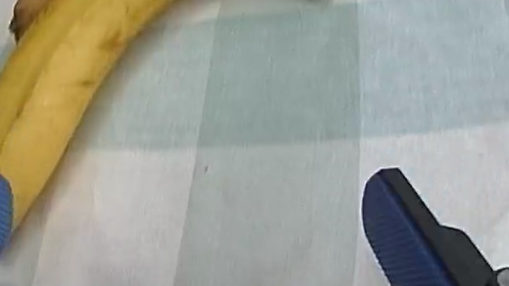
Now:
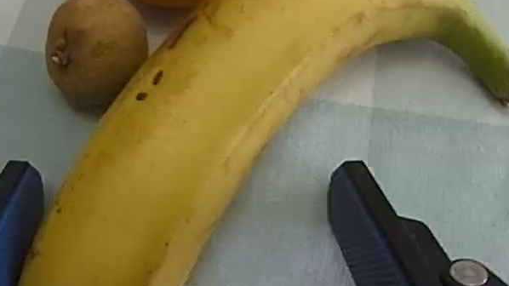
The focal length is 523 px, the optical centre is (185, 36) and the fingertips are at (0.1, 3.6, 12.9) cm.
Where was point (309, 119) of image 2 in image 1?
[172, 37]
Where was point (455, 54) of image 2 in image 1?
out of view
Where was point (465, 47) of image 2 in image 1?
out of view
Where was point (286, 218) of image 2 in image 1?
[156, 96]
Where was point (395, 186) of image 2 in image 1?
[233, 65]
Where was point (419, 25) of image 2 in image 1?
out of view
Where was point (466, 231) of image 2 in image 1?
[293, 86]
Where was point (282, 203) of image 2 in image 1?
[152, 88]
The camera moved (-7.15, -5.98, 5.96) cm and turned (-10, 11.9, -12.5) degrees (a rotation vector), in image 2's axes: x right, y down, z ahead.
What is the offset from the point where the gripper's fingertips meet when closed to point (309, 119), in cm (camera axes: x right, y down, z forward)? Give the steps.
In image 1: (172, 37)
Lens distortion: small
With the camera's turn undone = (172, 37) rotated by (10, -11.9, 12.5) degrees = (71, -71)
Shift in x = 71 - 309 = -238 px
Pixels from centre = 71 - 185 = -114 px
Depth = (focal length · move right - pixels from centre · move ahead) / shift = (523 · (-7.15) - (-114) · 5.96) / (-238) = (-3739.45 - (-679.44)) / (-238) = -3060.01 / (-238) = 12.9 cm
Right of the camera ≈ 3.2 cm
Down from the camera ≈ 2.1 cm
From the fingertips = (right, down, depth) - fingertips = (3.2, 2.1, 12.9) - (0.1, 3.6, 12.9) = (3.1, -1.5, 0.0) cm
Between the fingers? maybe
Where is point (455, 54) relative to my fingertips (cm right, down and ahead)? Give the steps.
In image 1: out of view, so can't triangulate
Depth by eye ≈ 12.7 cm
Right of the camera ≈ 7.3 cm
Down from the camera ≈ 0.5 cm
From the fingertips = (right, down, depth) - fingertips = (7.3, 0.5, 12.7) - (0.1, 3.6, 12.9) = (7.2, -3.1, -0.2) cm
Between the fingers? no
